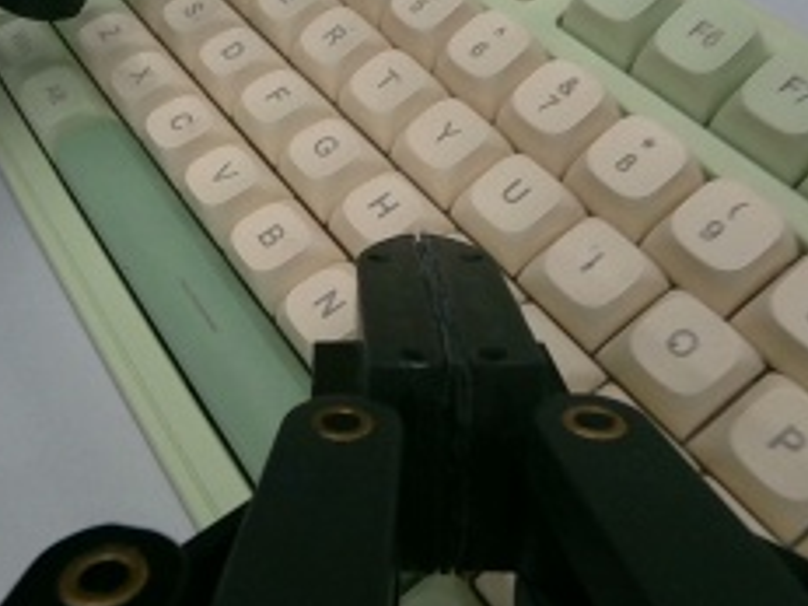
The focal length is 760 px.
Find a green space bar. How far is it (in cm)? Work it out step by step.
Position in the image: (236, 362)
Opposite edges: (148, 314), (227, 263)
Apparent size = sqrt((227 - 148)^2 + (314 - 263)^2) = 94 px
Real size: about 1.7 cm
Distance from the camera = focal length * real size / apparent size = 760 * 1.7 / 94 = 13.7 cm
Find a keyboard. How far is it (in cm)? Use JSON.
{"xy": [376, 54], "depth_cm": 16.0}
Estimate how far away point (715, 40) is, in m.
0.14
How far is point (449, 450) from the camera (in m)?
0.07
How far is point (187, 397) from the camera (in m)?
0.13
